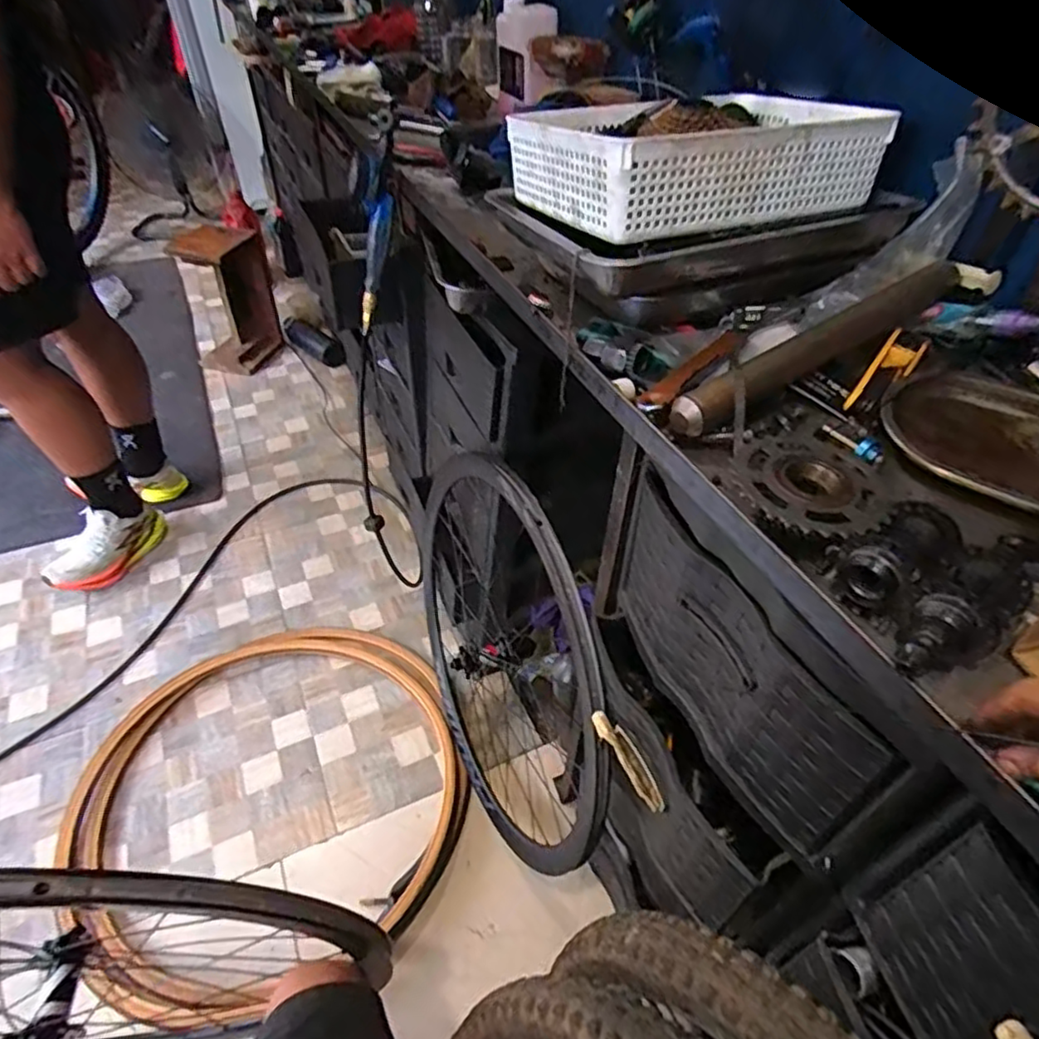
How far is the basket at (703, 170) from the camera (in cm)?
67.1
